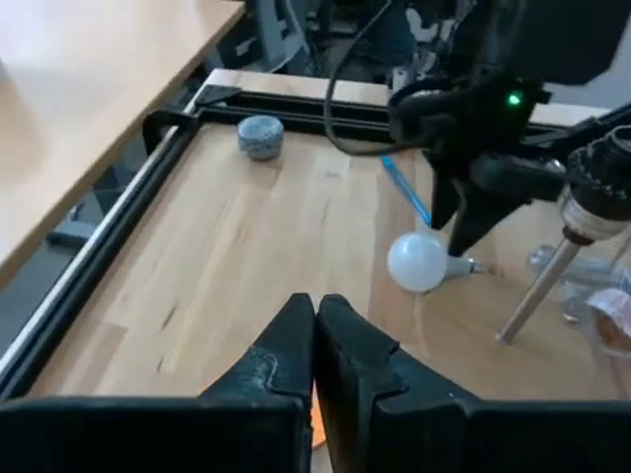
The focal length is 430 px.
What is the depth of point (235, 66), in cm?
142.9
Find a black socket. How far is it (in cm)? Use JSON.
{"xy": [625, 166], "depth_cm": 23.0}
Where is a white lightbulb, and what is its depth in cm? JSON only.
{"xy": [418, 256], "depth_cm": 41.3}
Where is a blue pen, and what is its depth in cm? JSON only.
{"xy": [395, 172], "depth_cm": 55.9}
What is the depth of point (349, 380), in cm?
7.0
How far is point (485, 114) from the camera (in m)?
0.321
